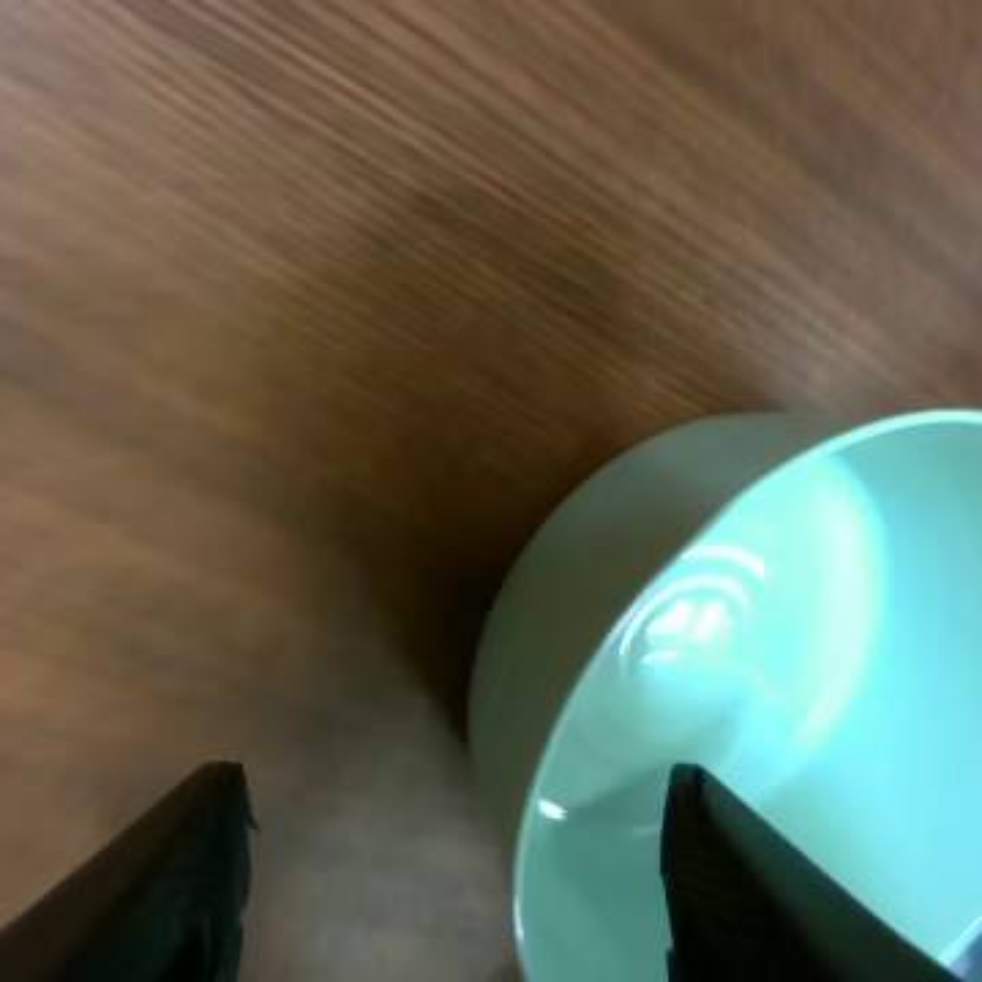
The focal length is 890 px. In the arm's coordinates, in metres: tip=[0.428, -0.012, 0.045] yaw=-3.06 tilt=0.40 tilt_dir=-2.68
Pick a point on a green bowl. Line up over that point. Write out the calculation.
Green bowl: at (814, 604)
Spot straight below the gripper: (324, 596)
Gap right in the picture ~ 0.105 m
Gap up in the picture ~ -0.019 m
Picture right, in the arm's axes = (cos(yaw), sin(yaw)) = (cos(-3.06), sin(-3.06)) = (-0.997, -0.082)
Picture up, in the arm's axes = (-sin(yaw), cos(yaw)) = (0.082, -0.997)
Move = gap right * picture right + gap up * picture up = 0.105 * (-0.997, -0.082) + (-0.019) * (0.082, -0.997) = (-0.106, 0.010) m
New position = tip + move = (0.428, -0.012) + (-0.106, 0.010) = (0.322, -0.002) m
Distance to move = sqrt((-0.106)**2 + 0.010**2) = 0.106 m
Lined up to begin with (within 0.02 m)? 0.106 >= 0.02, so no
